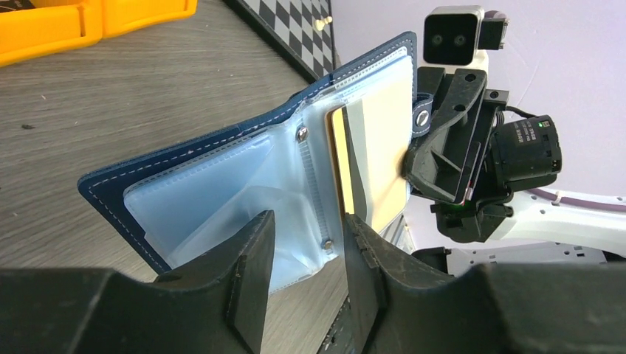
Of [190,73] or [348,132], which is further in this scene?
[190,73]

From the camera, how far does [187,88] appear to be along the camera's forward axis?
338mm

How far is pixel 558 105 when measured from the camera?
2.105 ft

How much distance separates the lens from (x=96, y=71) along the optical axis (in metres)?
0.261

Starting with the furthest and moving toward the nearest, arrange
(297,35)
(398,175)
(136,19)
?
(297,35)
(136,19)
(398,175)

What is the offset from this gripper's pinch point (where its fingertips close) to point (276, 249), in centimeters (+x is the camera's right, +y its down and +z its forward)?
(-1.5, 1.8, 1.0)

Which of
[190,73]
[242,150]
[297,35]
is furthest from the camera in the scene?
[297,35]

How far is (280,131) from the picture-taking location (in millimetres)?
130

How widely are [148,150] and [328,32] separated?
51.3cm

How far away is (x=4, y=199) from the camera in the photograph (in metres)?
0.194

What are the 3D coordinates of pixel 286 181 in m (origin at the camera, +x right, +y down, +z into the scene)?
(-0.012, 0.002, 0.142)

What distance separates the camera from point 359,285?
0.315 feet

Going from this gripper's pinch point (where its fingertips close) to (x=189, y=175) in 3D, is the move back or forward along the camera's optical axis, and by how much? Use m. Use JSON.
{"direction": "back", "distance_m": 0.026}

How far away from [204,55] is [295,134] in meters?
0.297

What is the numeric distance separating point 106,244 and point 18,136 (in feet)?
0.299

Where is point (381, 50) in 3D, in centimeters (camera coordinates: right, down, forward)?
(3.0, -5.7, 14.1)

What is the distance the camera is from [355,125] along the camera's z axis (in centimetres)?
14.1

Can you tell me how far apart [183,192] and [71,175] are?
0.161 metres

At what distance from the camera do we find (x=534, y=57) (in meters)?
0.633

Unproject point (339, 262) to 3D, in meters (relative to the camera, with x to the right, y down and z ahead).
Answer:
(0.043, 0.138, 0.521)

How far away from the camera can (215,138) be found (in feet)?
0.407

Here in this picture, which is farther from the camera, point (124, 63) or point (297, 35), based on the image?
point (297, 35)

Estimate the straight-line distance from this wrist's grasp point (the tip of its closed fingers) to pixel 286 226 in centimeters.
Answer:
1.2

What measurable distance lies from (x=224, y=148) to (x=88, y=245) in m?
0.172

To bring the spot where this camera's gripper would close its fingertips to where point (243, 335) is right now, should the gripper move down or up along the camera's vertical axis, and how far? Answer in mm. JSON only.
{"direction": "down", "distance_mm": 23}

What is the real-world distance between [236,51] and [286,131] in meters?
0.343
